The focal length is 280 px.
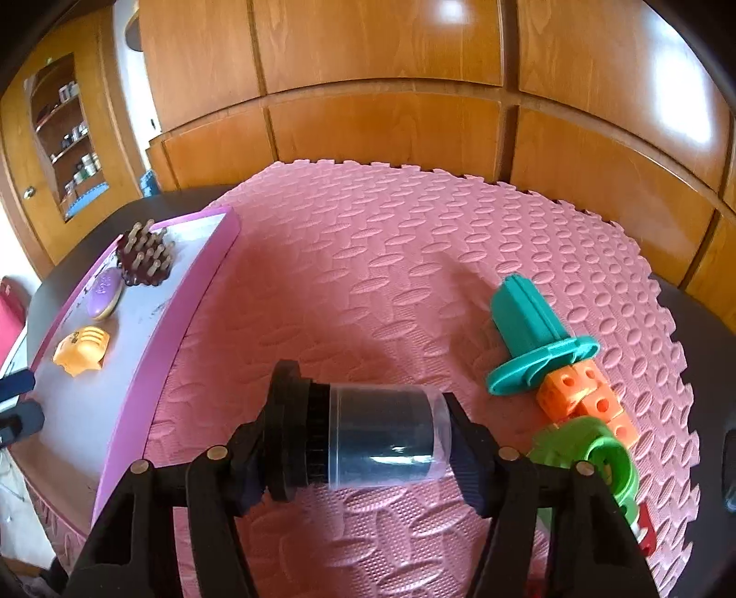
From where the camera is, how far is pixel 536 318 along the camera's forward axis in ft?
0.415

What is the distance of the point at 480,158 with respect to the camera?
311 mm

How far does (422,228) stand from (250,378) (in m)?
0.191

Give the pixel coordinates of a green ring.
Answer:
[598,456]

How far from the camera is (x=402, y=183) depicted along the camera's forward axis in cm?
31.4

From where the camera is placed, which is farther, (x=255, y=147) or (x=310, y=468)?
(x=255, y=147)

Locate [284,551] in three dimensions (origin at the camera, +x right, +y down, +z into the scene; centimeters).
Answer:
(-3.5, 10.3, 9.2)

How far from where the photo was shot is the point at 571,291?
0.602 feet

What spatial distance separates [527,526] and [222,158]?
66.6cm

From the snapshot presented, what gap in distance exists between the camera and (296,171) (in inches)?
14.84

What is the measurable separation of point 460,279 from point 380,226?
9.5 centimetres

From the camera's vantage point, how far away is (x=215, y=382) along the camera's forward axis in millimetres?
153

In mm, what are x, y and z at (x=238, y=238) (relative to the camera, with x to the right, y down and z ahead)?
(-125, -84, 258)

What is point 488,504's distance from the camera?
0.060 meters

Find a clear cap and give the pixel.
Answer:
(382,437)

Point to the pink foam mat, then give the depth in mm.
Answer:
(368, 276), 206 mm

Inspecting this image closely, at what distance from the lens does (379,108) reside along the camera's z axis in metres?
0.312

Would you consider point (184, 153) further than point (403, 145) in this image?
Yes

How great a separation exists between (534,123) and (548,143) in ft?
0.107

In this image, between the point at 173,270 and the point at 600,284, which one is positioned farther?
the point at 173,270
